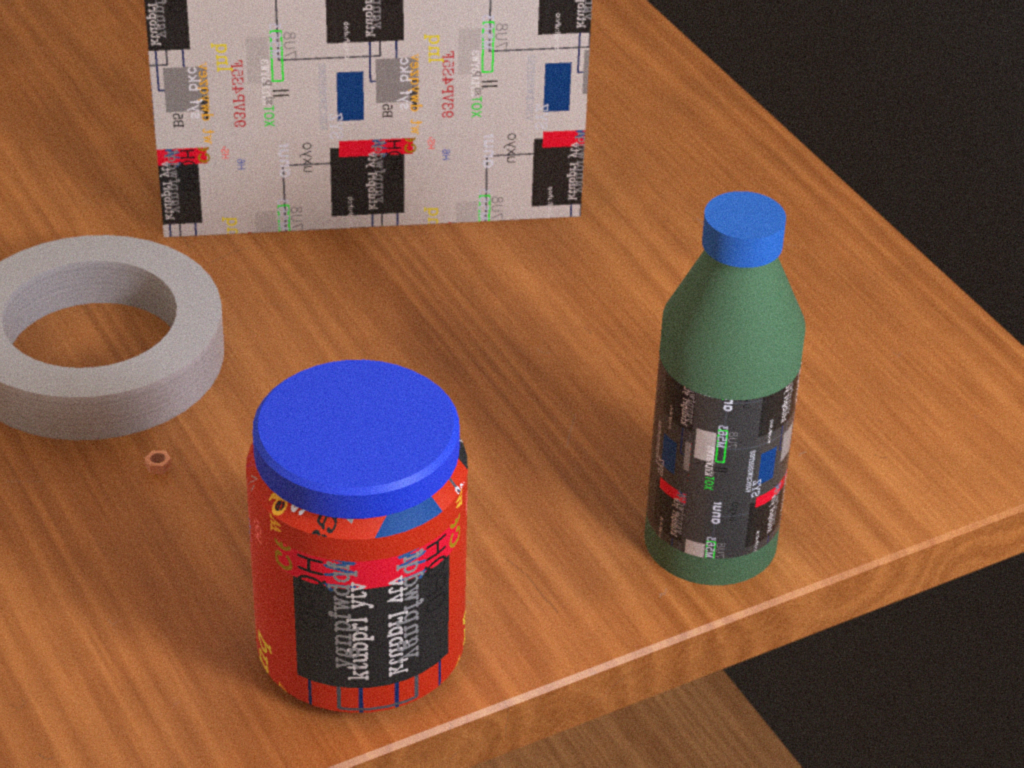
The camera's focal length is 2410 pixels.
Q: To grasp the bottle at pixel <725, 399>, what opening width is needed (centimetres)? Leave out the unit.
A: 5.3
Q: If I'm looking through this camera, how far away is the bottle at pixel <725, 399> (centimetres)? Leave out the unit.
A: 90.7
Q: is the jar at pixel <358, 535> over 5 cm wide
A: Yes.
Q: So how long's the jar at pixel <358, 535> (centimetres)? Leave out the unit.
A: 13.2
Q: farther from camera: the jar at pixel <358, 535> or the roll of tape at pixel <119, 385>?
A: roll of tape
